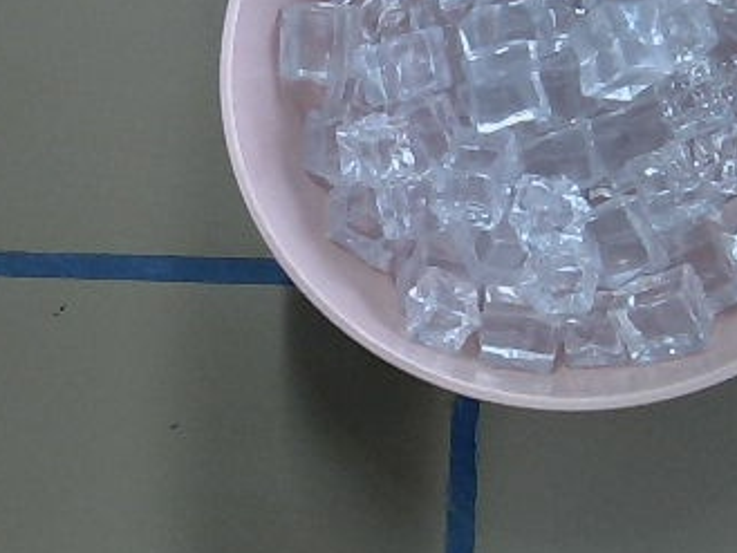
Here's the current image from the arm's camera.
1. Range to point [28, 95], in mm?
422 millimeters.
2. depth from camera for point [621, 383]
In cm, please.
29.6 centimeters.
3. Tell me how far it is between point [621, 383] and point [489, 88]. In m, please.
0.102 meters.
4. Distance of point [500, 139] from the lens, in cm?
32.9 centimeters.
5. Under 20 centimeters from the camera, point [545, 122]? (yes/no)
No.
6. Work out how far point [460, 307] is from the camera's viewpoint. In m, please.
0.330 meters.
